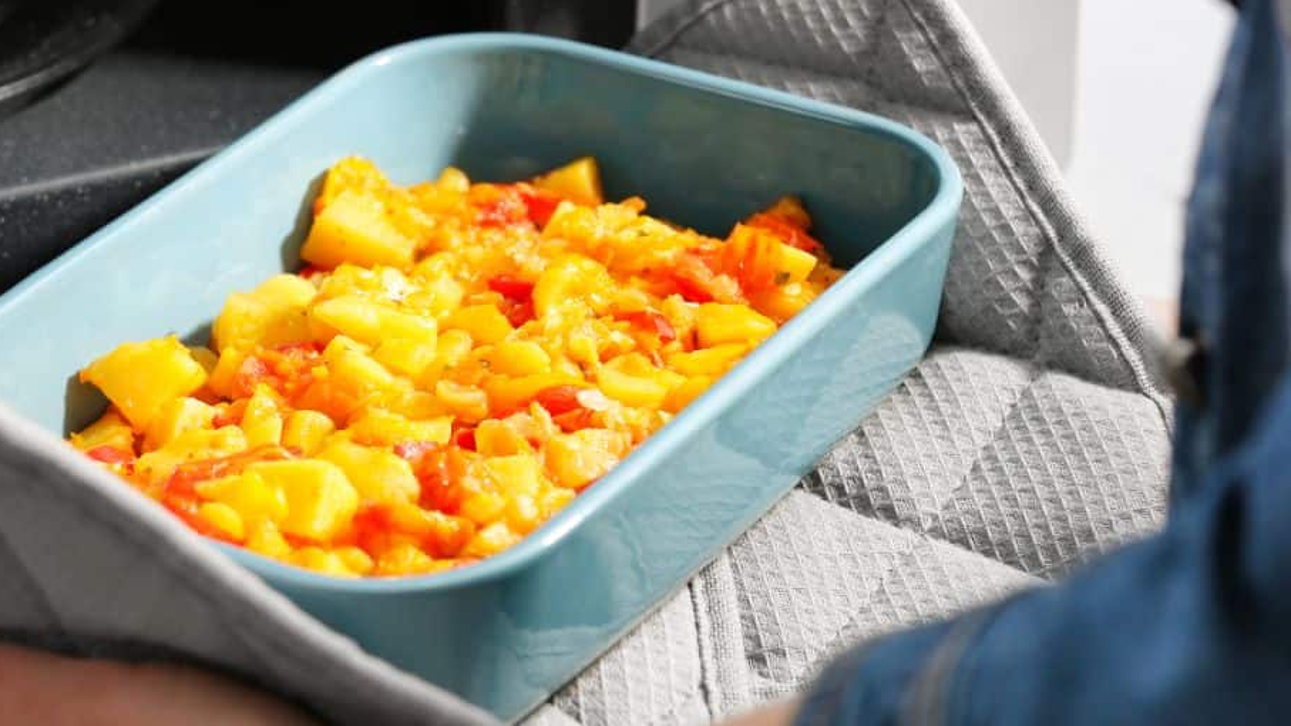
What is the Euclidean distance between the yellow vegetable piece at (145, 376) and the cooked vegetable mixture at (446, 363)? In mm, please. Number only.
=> 65
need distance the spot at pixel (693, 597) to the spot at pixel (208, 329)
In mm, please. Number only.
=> 137
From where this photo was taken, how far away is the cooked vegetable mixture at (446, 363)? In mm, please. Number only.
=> 662
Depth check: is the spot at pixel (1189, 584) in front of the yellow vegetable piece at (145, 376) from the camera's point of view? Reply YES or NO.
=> YES.
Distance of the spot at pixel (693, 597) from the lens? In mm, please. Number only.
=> 624
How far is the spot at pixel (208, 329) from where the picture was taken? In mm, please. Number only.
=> 696
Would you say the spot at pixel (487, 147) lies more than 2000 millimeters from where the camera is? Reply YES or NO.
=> NO.
